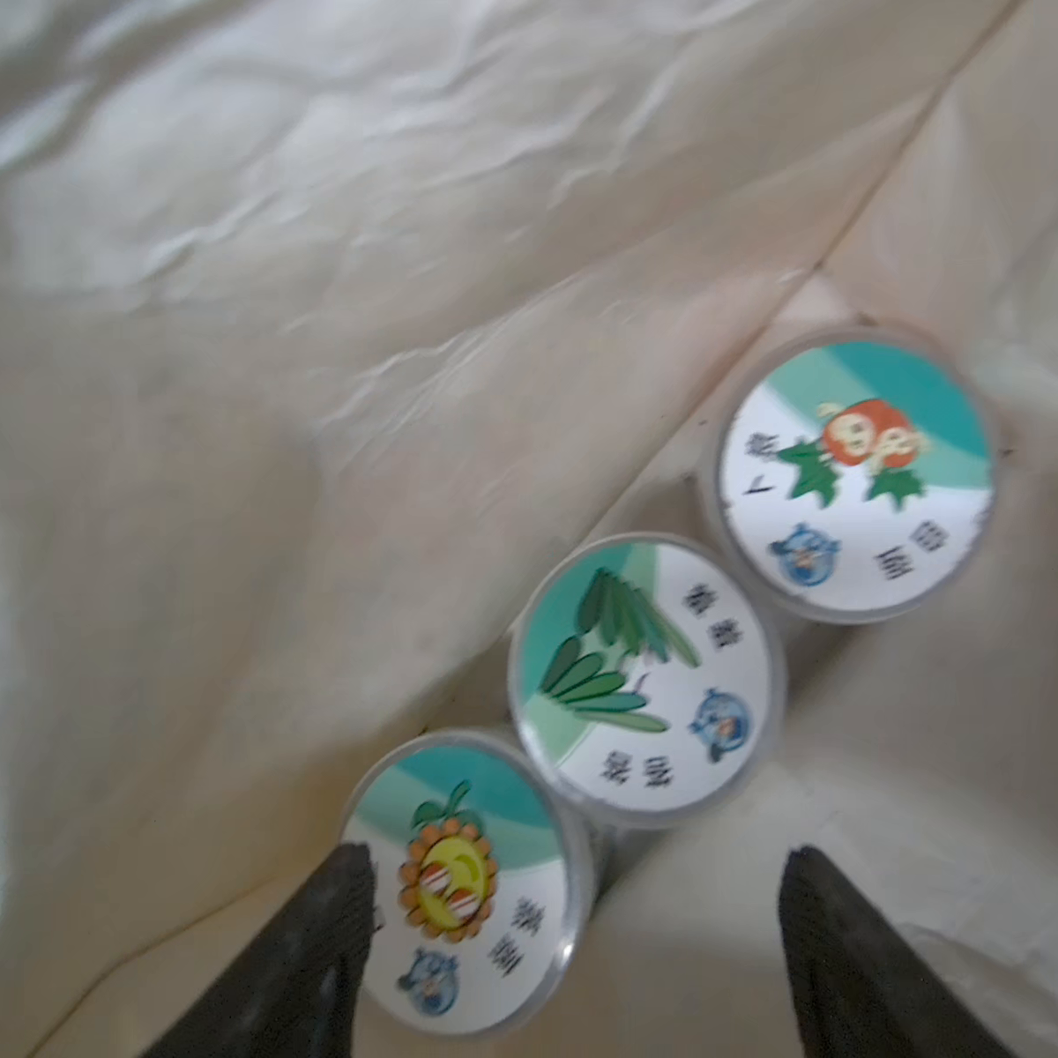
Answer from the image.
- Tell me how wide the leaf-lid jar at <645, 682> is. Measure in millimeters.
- 82 millimeters
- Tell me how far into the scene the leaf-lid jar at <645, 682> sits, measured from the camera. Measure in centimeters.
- 18.1 centimeters
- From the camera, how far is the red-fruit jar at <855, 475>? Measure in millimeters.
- 169 millimeters
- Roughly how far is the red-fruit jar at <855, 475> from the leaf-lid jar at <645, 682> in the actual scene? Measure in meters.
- 0.083 meters
